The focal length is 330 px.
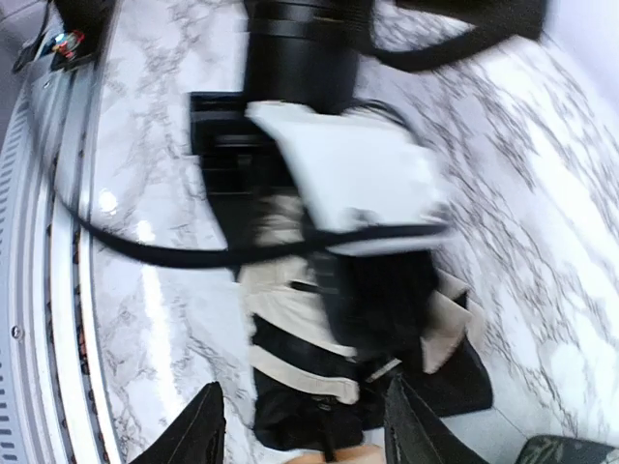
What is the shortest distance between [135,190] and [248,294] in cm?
13.7

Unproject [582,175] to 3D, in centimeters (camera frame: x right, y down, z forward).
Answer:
(32.2, -6.3, 28.3)

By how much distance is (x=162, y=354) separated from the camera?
192 mm

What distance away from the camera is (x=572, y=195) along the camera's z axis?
26.9 cm

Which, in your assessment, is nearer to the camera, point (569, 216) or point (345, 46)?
point (345, 46)

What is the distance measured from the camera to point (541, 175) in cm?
27.5

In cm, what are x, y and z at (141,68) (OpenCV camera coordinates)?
(-16.8, -17.1, 29.5)

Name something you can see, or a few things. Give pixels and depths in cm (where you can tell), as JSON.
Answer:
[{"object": "umbrella", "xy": [309, 348], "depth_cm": 14.9}, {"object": "handle", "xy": [330, 456]}, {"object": "black cable", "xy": [193, 257]}]

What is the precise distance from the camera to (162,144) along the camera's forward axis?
0.256 metres

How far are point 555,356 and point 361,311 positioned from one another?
0.247 m

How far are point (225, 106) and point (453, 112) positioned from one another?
25.0 centimetres

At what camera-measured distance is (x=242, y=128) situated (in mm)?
119

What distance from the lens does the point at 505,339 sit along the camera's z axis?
209 millimetres

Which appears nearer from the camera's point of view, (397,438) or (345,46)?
(397,438)

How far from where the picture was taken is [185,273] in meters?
0.215

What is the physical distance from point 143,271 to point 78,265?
2.30 inches

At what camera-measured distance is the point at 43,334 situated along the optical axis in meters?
0.188

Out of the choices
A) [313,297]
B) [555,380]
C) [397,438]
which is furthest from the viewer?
[555,380]
